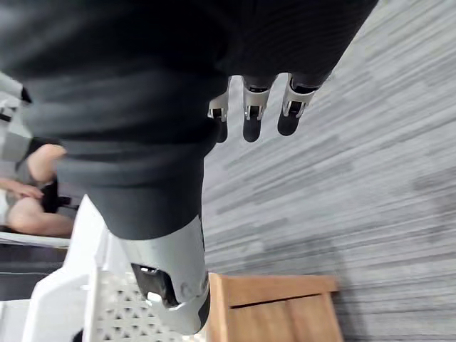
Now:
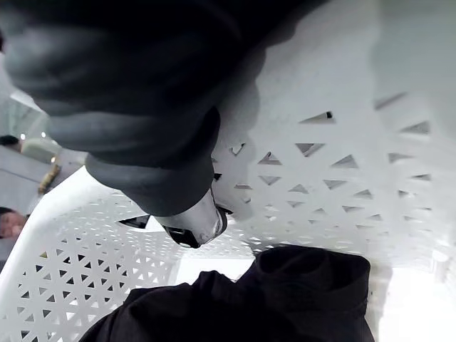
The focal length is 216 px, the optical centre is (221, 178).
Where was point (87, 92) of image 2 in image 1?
on the gripper
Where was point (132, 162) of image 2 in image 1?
on the gripper
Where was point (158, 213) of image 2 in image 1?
on the gripper
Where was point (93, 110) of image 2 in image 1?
on the gripper
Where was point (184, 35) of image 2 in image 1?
on the gripper
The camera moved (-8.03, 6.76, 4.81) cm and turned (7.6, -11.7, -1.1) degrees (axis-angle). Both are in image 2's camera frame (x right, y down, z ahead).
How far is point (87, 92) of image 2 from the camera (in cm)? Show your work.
In image 1: it moves with the camera, so can't triangulate
Depth ≈ 4.5 cm
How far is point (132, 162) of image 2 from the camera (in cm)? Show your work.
In image 1: it moves with the camera, so can't triangulate
Depth ≈ 6.4 cm
